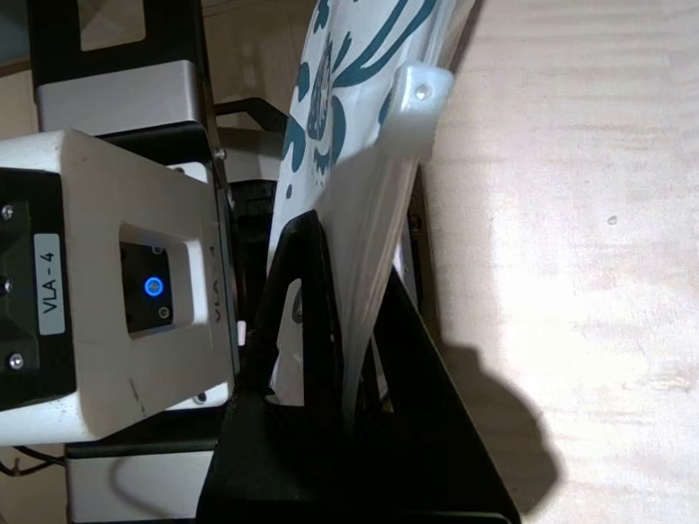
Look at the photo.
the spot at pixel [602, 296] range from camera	13.2 in.
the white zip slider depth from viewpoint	3.0 in.
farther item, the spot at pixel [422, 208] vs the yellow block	No yellow block in this image.
